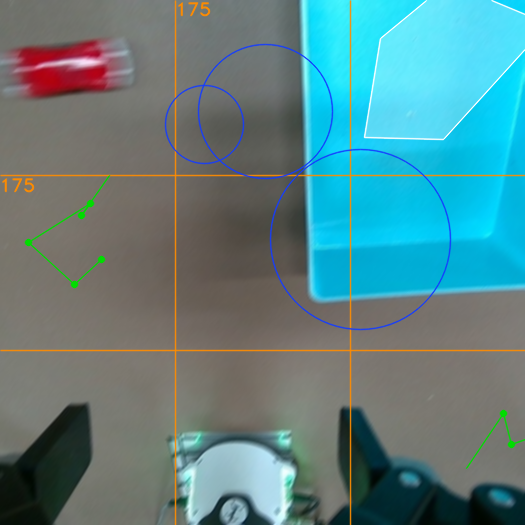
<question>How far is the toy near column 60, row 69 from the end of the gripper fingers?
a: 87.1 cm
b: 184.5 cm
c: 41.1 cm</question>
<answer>c</answer>
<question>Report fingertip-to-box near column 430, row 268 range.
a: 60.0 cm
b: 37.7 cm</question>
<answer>b</answer>
